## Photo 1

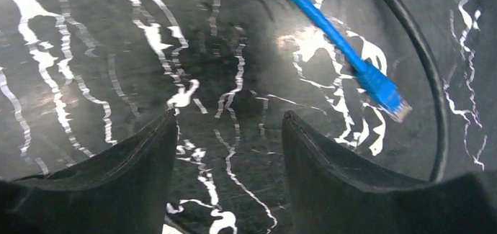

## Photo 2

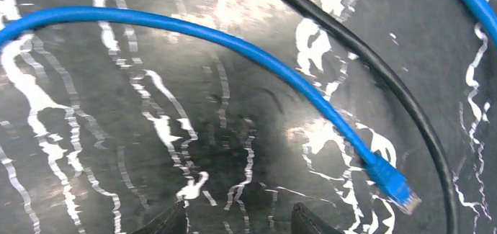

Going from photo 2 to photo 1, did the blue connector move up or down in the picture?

up

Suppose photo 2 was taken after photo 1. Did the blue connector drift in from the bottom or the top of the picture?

the top

